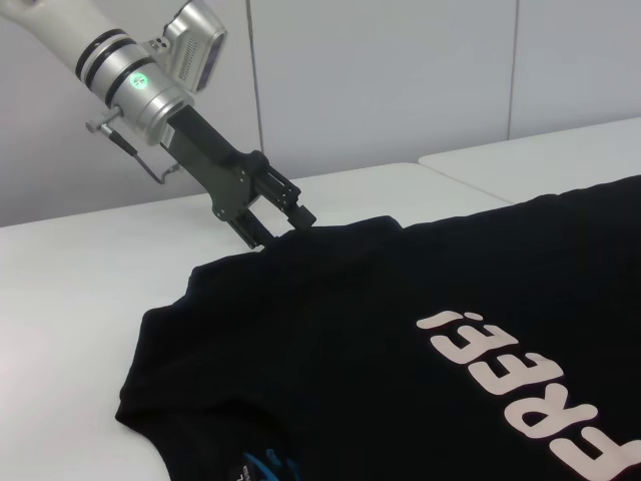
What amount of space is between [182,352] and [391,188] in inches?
15.95

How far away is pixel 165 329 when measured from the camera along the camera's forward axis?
0.460 meters

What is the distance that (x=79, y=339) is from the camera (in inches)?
18.19

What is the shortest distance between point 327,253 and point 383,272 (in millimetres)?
61

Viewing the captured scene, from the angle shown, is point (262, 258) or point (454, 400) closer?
point (454, 400)

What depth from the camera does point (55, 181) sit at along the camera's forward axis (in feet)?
2.482

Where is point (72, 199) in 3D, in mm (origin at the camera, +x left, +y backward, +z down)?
(319, -770, -54)

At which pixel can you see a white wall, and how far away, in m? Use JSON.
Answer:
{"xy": [401, 81], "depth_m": 0.860}

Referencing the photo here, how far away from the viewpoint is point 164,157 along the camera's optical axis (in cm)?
78.9

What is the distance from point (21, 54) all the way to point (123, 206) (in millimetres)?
211

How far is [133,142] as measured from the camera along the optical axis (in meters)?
0.769

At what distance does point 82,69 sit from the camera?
519 mm

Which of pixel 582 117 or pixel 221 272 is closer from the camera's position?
pixel 221 272

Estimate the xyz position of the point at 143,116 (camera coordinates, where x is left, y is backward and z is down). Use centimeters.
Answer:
(15.7, -52.7, -10.8)

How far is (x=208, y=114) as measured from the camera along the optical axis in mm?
785

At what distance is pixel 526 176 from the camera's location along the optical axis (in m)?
0.774

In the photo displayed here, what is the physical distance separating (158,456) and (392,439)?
131mm
